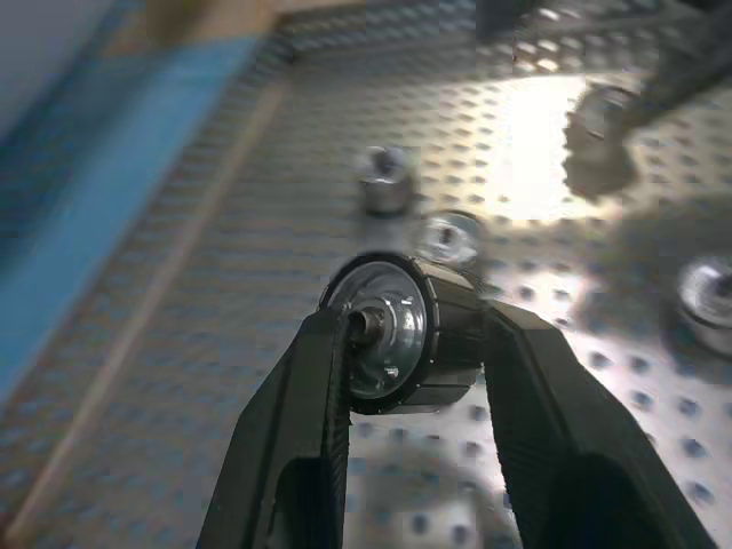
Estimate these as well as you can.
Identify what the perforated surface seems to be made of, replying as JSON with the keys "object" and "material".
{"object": "perforated surface", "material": "metal"}
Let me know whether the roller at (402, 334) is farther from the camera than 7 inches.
no
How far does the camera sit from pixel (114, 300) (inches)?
11 inches
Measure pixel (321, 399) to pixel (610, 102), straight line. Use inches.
10 inches
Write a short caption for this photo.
Gripper holding a cylindrical part
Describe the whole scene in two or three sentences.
Two dark gripper fingers hold a cylindrical part with a dark segmented outer surface and a shaft at its centre. Below it is a shiny surface full of small holes, with several blurry silver cylindrical parts standing on it. A blue strip runs along the left side, and bright light reflects off the surface towards the upper right.
